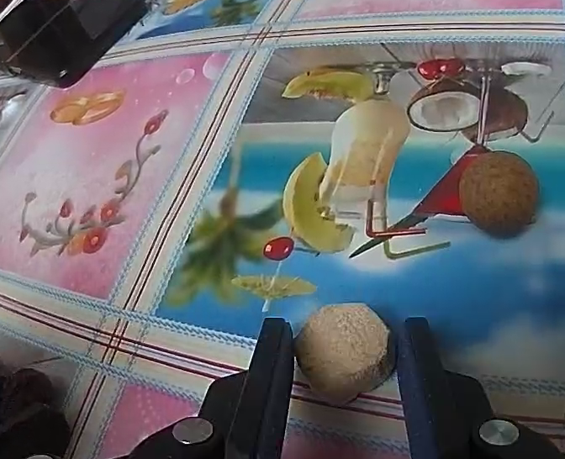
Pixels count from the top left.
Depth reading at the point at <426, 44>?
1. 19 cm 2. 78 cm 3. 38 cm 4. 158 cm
1
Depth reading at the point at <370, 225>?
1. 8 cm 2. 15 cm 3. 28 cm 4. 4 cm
2
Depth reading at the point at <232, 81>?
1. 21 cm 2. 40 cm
1
